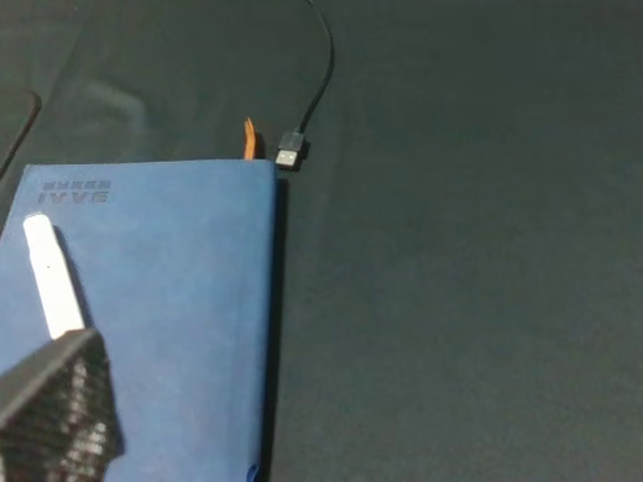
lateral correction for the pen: left: 0.169 meters
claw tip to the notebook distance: 0.285 meters
